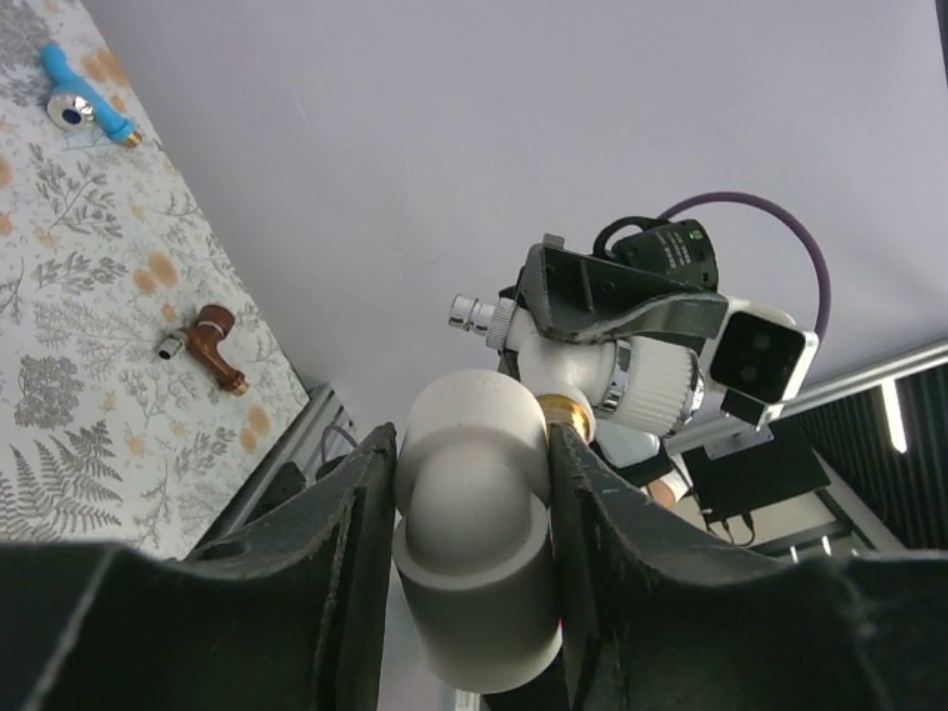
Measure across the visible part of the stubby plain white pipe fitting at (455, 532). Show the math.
Physical size ≈ 3.1 cm
Opposite edges: (394, 537), (547, 527)
Apparent size = √((547 - 394)² + (537 - 527)²) = 153 px
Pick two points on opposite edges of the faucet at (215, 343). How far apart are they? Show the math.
Physical size ≈ 6.8 cm
Opposite edges: (204, 366), (231, 313)
Apparent size = √((231 - 204)² + (366 - 313)²) = 59 px
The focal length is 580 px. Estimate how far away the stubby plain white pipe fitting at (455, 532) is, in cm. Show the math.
Distance from the camera = focal length · physical size / apparent size = 580 · 3.1 / 153 = 11.8 cm
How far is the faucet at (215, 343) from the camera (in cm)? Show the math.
Distance from the camera = focal length · physical size / apparent size = 580 · 6.8 / 59 = 66.8 cm
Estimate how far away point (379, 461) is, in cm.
11.4
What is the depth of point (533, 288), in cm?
24.9
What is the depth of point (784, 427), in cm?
100.8
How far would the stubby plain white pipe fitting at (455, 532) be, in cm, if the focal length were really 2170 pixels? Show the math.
Distance from the camera = focal length · physical size / apparent size = 2170 · 3.1 / 153 = 44.0 cm
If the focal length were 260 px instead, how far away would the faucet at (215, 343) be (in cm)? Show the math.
Distance from the camera = focal length · physical size / apparent size = 260 · 6.8 / 59 = 30.0 cm
